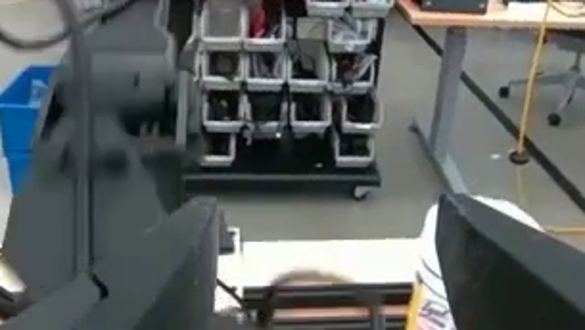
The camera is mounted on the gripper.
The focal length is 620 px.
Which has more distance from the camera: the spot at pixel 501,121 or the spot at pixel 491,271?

Given the spot at pixel 491,271 and the spot at pixel 501,121, the farther one from the lens is the spot at pixel 501,121.

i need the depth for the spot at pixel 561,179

The range from the camera to the spot at pixel 561,179 is 3.01 metres.

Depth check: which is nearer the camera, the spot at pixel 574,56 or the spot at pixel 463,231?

Of the spot at pixel 574,56 and the spot at pixel 463,231, the camera is closer to the spot at pixel 463,231.

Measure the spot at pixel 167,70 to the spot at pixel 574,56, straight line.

A string stretched from the spot at pixel 167,70 to the spot at pixel 574,56 would measure 4.64 metres.

